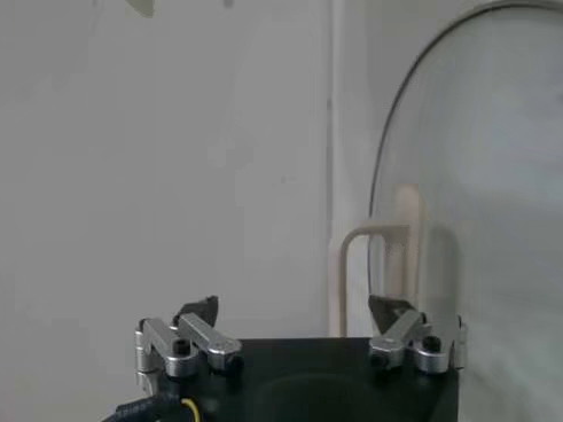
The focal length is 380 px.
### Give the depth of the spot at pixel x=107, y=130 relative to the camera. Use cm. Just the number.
53.0

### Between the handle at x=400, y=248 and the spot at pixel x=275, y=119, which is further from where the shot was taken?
spot at pixel x=275, y=119

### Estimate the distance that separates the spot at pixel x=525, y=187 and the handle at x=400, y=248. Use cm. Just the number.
7.7

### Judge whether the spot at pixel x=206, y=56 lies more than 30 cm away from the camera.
yep

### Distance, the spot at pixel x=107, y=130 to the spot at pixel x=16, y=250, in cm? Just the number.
23.1

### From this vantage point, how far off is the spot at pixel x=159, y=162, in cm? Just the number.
54.3

